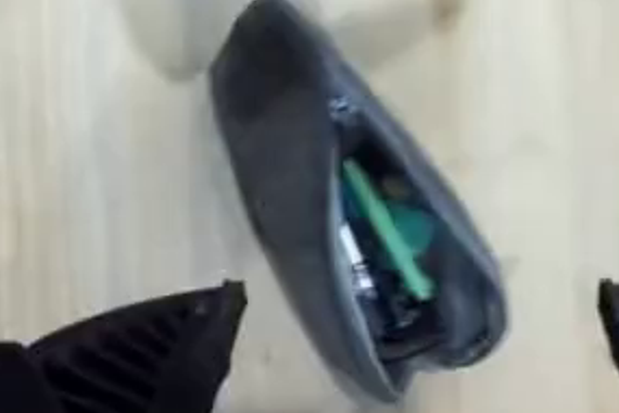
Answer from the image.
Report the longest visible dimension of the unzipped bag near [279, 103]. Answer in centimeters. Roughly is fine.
23 centimeters

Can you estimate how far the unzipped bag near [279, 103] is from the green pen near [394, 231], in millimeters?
99 millimeters

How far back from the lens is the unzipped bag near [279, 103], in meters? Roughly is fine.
0.42 meters

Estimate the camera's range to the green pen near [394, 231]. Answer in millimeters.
459 millimeters

